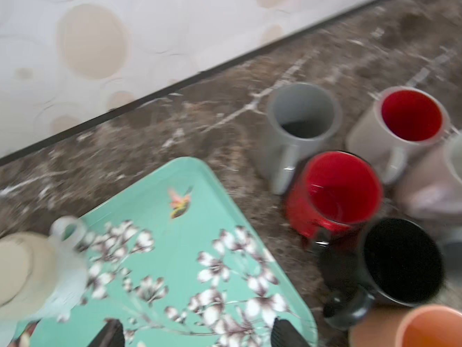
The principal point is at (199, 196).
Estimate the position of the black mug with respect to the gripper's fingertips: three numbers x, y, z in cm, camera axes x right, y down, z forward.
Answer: (23.7, 2.9, 20.9)
